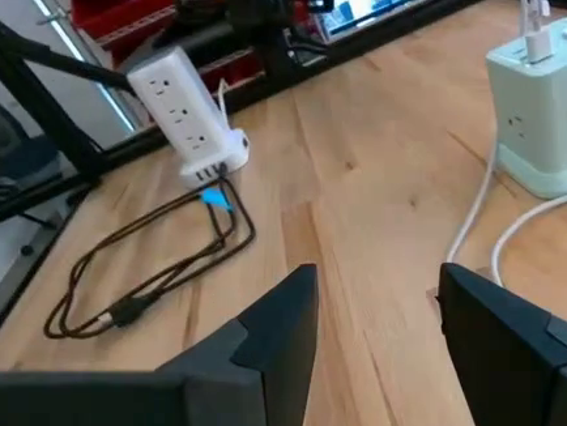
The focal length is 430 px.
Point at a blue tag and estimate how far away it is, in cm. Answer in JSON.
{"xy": [213, 196], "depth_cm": 46.4}
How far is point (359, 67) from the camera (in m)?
0.641
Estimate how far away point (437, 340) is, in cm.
23.2
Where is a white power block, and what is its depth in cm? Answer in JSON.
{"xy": [209, 144], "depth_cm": 51.3}
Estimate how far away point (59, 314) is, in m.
0.406
